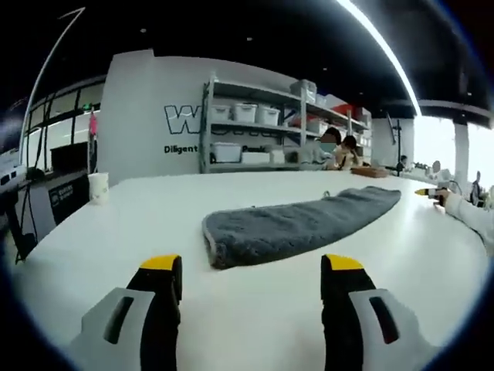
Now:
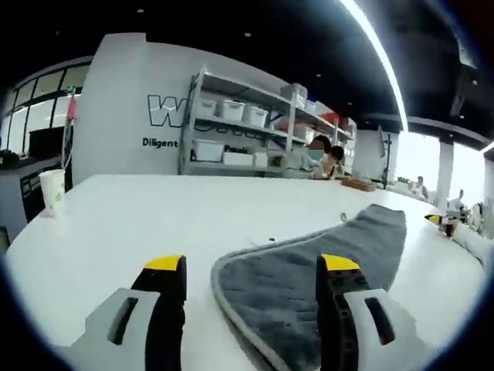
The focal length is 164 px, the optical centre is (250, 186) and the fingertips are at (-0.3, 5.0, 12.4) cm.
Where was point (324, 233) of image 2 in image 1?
[298, 203]
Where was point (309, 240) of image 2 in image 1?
[281, 207]
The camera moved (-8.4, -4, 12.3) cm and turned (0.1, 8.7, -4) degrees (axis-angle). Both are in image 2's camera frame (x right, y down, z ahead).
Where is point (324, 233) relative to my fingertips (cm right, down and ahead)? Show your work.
Match in image 1: (298, 203)
Lens distortion: too large to triangulate
Depth ≈ 28.0 cm
Right of the camera ≈ 14.1 cm
Down from the camera ≈ 9.0 cm
From the fingertips = (right, down, depth) - fingertips = (14.1, 9.0, 28.0) - (-0.3, 5.0, 12.4) = (14.4, 4.0, 15.6) cm
Between the fingers? no
